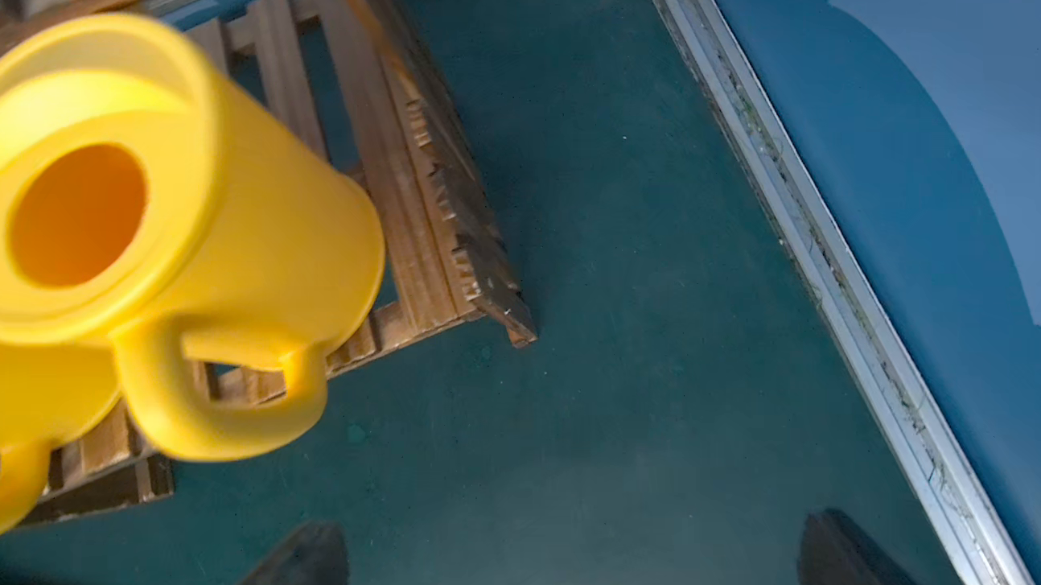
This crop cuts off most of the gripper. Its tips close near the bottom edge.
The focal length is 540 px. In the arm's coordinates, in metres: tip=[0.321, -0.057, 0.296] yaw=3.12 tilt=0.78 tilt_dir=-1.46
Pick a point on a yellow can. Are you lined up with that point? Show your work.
Yellow can: at (242, 248)
Going straight down, the gripper lands at: (605, 483)
Error right in the picture ≈ -0.103 m
Error up in the picture ≈ 0.073 m
Picture right, in the arm's axes = (cos(yaw), sin(yaw)) = (cos(3.12), sin(3.12)) = (-1.000, 0.022)
Picture up, in the arm's axes = (-sin(yaw), cos(yaw)) = (-0.022, -1.000)
Move = error right × picture right + error up × picture up = -0.103 × (-1.000, 0.022) + 0.073 × (-0.022, -1.000) = (0.101, -0.075) m
Goal = tip + move = (0.321, -0.057) + (0.101, -0.075) = (0.422, -0.132) m
Length of the move = √(0.101² + (-0.075)²) = 0.126 m
Lined up (within 0.02 m)? 0.126 ≥ 0.02, so no
